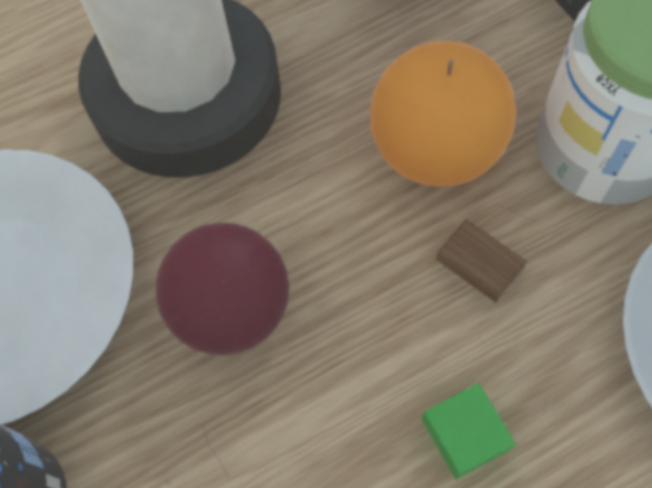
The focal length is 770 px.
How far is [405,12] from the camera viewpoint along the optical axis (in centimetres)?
49.9

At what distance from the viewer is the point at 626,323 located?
38.4cm

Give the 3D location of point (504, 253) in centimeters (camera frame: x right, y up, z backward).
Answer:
(9.5, -0.5, -41.2)

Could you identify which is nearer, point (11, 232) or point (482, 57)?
point (482, 57)

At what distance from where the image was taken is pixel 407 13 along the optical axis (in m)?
0.50

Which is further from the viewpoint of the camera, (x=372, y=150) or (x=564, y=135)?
(x=372, y=150)

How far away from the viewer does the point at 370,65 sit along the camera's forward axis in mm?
482

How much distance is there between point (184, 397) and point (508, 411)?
16.6 centimetres

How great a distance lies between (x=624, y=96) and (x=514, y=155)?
10.2cm

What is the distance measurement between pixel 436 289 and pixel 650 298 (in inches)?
4.27

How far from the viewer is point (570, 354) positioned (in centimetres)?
40.1

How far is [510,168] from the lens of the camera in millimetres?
448

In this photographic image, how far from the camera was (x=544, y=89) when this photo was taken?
470 mm

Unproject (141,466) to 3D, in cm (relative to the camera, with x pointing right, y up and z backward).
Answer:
(-9.2, -11.1, -38.6)

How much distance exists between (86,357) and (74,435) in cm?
4.1

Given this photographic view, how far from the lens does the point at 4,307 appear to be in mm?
420

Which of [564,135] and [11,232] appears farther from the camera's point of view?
[11,232]
